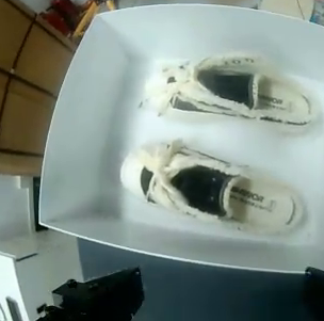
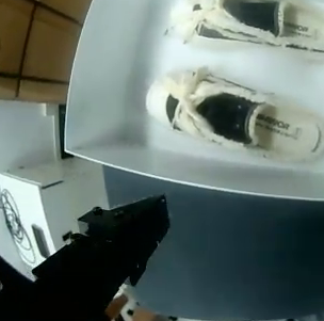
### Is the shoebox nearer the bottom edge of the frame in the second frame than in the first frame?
no

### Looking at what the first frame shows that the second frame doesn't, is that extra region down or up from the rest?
up

